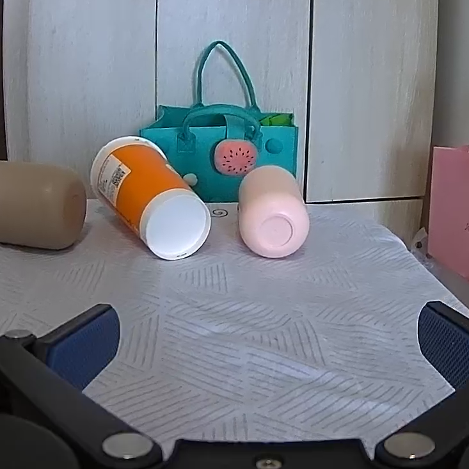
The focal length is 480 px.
**Should someone behind the camera, looking the same way, grab the orange cup with their right or left hand if they want to reach across their body?**
Right

**Placing a thin print of this photo face down on a lightbox and looking down through the paper, which side would the orange cup appear on: left or right?**
Right

